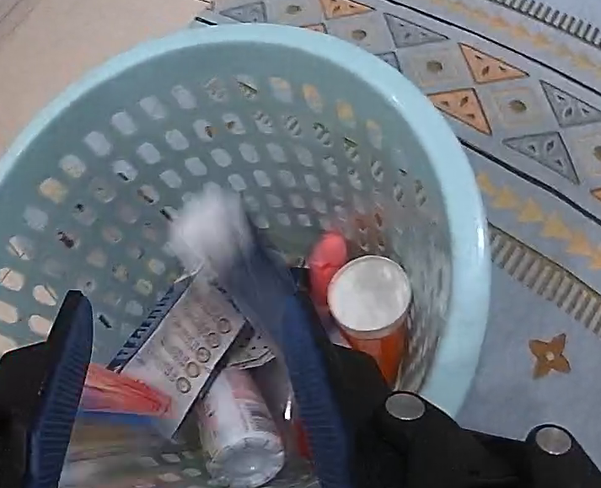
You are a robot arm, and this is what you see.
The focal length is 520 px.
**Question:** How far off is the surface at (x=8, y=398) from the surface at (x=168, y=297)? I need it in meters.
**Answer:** 0.275 m

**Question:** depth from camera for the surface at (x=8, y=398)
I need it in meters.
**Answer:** 0.076 m

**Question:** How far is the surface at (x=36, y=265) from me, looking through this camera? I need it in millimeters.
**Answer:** 286 mm

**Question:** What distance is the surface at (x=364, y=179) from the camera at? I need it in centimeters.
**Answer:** 29.4 cm

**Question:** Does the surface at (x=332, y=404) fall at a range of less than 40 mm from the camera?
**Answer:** nope

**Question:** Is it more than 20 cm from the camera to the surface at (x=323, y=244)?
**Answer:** yep

